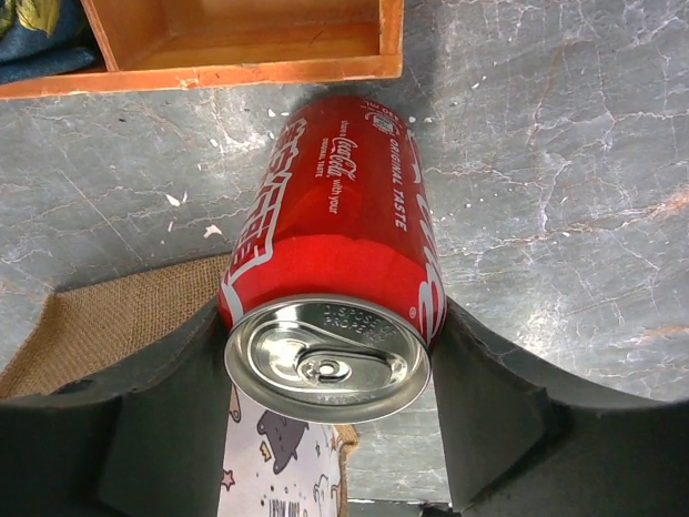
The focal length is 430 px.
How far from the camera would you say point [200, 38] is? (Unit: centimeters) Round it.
16

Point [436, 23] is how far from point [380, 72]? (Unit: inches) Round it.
2

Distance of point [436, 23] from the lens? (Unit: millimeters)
162

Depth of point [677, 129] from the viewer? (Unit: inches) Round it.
7

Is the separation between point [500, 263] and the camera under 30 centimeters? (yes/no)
Yes.

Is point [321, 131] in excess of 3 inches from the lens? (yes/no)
Yes.

